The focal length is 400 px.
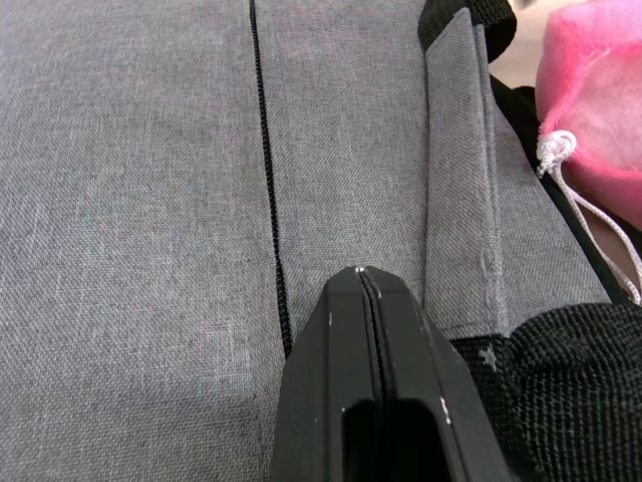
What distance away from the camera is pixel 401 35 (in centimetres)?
14.2

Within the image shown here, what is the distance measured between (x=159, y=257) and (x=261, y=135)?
4.6 centimetres

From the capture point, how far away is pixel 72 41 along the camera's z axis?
13.7 centimetres

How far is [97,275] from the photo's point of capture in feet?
0.313

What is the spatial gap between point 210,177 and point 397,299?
2.56 inches

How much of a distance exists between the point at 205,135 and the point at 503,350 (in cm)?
9.8

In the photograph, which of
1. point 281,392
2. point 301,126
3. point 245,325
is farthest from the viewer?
point 301,126

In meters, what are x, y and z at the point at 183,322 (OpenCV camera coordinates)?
(-0.032, 0.019, 0.091)

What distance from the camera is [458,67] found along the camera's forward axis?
0.119m

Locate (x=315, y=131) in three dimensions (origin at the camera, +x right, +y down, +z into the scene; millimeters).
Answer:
(-2, -34, 121)

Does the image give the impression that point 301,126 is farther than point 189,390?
Yes

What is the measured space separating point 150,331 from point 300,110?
3.07 inches

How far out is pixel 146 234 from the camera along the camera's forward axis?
0.332 ft

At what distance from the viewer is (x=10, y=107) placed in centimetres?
12.2

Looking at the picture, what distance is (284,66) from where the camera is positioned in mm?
132

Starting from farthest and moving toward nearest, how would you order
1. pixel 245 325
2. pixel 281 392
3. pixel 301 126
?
pixel 301 126, pixel 245 325, pixel 281 392

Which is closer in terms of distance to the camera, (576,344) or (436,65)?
(576,344)

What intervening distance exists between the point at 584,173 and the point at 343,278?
0.090 meters

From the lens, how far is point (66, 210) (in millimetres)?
105

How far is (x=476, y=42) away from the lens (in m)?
0.120

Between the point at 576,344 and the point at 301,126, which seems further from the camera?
the point at 301,126

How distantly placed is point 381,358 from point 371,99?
0.094 m

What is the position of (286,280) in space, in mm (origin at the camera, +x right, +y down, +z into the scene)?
(-9, 10, 97)
